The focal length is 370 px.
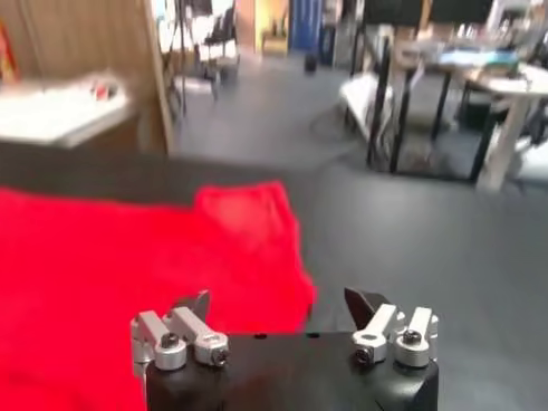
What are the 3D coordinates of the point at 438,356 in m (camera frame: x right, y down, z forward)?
(0.155, 0.143, 0.349)

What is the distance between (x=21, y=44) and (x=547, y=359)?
6.048 feet

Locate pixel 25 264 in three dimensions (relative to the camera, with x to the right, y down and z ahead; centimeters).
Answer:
(-31.9, 7.5, 45.4)

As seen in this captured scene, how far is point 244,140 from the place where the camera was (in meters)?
3.480

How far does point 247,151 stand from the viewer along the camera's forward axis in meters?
3.206

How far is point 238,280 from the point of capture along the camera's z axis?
433 mm

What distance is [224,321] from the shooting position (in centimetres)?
38.1

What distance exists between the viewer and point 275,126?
12.567ft

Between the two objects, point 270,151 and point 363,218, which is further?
point 270,151

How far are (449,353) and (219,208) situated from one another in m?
0.359

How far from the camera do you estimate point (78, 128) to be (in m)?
1.019

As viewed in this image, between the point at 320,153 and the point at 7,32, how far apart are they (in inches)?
89.96

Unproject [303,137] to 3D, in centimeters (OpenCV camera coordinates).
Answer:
(27.3, -64.2, 353.1)

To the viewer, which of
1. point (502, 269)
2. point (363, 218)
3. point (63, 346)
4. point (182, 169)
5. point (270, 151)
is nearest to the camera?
point (63, 346)

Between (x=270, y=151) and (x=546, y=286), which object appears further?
(x=270, y=151)

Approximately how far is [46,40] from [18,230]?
4.103ft

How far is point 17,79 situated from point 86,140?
72.2cm

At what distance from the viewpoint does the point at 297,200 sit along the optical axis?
2.032 ft

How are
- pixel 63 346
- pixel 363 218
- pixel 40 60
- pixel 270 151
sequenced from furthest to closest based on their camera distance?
pixel 270 151
pixel 40 60
pixel 363 218
pixel 63 346

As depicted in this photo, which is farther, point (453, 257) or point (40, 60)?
point (40, 60)

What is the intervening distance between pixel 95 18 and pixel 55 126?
61.4 cm

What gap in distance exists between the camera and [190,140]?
11.433 feet

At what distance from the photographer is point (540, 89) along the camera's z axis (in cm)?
144.6
